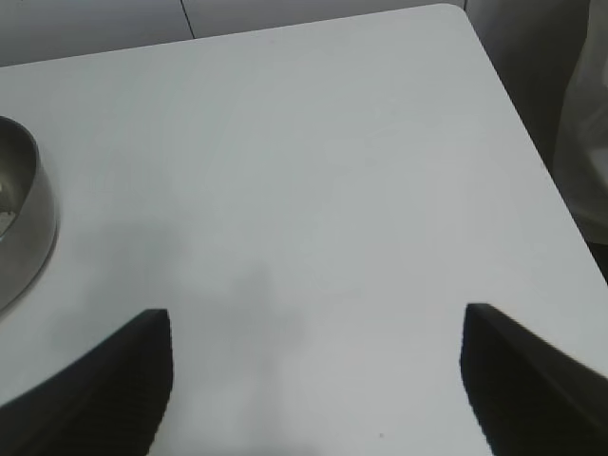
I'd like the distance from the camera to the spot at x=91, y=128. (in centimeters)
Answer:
49.7 centimetres
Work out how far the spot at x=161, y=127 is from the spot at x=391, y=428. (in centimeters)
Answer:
35.2 centimetres
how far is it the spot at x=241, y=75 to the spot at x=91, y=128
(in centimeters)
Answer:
16.5 centimetres
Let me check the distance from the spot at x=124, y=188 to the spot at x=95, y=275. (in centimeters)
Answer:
9.2 centimetres
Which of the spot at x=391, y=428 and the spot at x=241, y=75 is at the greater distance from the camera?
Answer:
the spot at x=241, y=75
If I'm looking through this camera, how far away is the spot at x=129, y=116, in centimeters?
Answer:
50.4 centimetres
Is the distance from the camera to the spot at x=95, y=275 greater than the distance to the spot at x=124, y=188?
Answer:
no
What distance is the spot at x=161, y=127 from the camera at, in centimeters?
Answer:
48.9 centimetres
